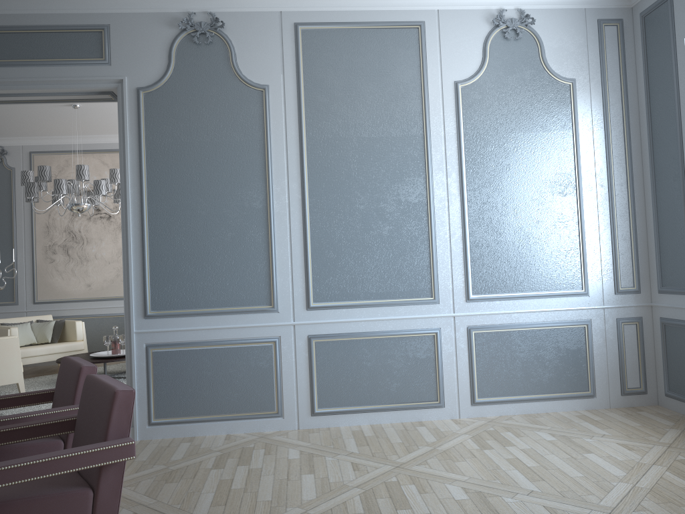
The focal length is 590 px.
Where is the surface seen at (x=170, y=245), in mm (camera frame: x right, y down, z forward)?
(-1069, -8, 3695)

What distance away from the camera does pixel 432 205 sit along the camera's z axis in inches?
151

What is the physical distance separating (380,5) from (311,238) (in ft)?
5.21

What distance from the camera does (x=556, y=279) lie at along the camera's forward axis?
389 cm

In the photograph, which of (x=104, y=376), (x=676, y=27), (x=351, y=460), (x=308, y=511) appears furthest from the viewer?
(x=676, y=27)

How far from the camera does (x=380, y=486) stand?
268 cm

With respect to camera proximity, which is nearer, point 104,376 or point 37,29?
point 104,376

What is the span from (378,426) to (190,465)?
3.86ft

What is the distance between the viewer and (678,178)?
3.60m

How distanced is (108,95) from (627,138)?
3.43m

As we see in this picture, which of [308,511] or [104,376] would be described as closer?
[104,376]

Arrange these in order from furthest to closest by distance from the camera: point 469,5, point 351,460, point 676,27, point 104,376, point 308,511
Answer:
point 469,5, point 676,27, point 351,460, point 308,511, point 104,376

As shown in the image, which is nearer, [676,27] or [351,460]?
[351,460]

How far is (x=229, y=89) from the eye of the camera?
12.3 feet

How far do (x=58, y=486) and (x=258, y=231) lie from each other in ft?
6.80

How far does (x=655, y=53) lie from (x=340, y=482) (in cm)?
323

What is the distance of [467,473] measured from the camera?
9.17ft

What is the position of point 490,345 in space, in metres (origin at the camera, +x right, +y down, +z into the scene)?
(0.96, 0.64, 3.83)

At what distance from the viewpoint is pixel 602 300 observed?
3908mm

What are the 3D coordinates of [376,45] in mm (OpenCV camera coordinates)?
(219, -1304, 3853)

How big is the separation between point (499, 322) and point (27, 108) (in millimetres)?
5030

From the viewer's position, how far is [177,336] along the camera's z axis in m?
3.67

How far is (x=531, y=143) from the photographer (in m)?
3.91
